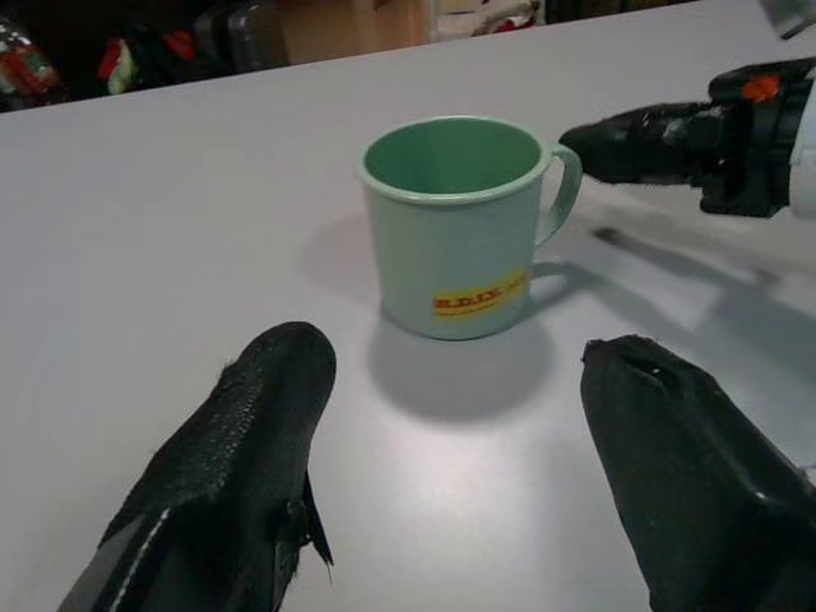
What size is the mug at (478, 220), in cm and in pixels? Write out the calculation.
Physical size ≈ 11.5 cm
Edges: (462, 116), (497, 332)
Apparent size = √((497 - 462)² + (332 - 116)²) = 219 px
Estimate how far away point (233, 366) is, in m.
0.08
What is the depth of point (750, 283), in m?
0.29
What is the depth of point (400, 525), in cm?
20.5
